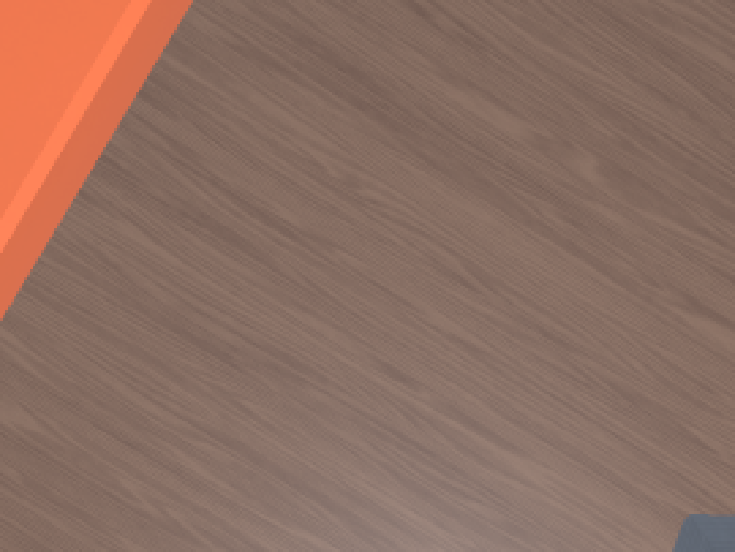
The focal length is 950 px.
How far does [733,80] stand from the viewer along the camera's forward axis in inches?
34.84

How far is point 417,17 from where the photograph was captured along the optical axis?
2.808ft

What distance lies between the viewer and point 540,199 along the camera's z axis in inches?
34.37

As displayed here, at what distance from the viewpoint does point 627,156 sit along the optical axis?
87.9cm

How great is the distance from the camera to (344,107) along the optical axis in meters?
0.853

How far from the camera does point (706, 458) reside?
35.33 inches

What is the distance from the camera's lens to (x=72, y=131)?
0.137 metres

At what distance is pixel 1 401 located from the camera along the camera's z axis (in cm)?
83.2
